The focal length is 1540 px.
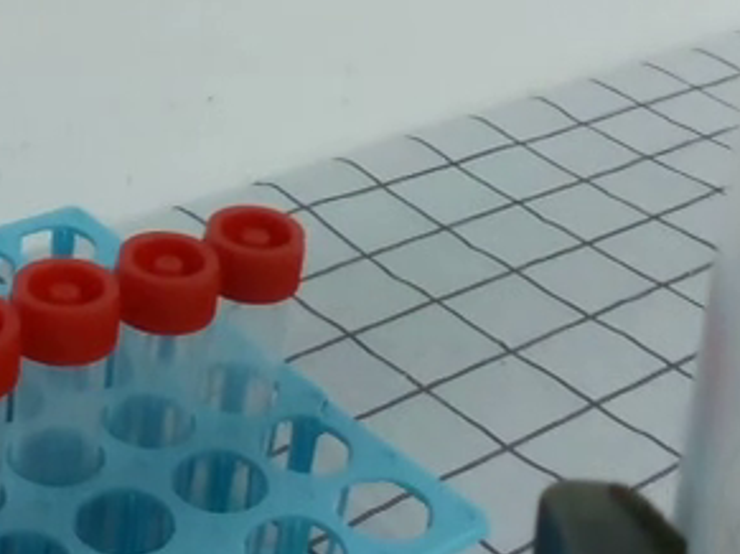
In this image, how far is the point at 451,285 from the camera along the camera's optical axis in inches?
26.95

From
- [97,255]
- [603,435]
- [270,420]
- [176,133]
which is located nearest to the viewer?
[270,420]

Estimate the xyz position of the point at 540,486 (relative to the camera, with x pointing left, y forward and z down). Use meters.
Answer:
(-0.059, 0.560, 0.074)

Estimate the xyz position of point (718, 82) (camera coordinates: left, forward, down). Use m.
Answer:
(-0.214, 0.986, -0.121)

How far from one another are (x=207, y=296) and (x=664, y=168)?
0.470m

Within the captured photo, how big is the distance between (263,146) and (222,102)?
44 mm

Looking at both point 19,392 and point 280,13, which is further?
point 280,13

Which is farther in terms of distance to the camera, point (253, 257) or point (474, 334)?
point (474, 334)

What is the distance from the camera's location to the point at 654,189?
81.8 centimetres

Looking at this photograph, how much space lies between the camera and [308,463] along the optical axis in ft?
1.522

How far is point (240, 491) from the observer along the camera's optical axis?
448mm

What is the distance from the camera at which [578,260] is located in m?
0.729

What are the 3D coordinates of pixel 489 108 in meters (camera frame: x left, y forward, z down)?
(-0.067, 0.875, -0.095)

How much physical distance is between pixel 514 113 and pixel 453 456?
359mm

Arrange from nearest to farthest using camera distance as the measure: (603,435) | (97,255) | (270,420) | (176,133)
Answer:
1. (270,420)
2. (97,255)
3. (603,435)
4. (176,133)

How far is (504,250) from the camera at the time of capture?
72.4 centimetres

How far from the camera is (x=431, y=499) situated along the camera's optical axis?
1.473ft

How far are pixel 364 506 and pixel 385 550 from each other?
60 millimetres

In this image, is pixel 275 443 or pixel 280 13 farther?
pixel 280 13

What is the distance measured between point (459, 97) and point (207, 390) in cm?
42.3

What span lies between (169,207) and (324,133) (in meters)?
0.104

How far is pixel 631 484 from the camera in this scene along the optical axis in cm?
57.3

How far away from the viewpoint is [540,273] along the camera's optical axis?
2.327 feet
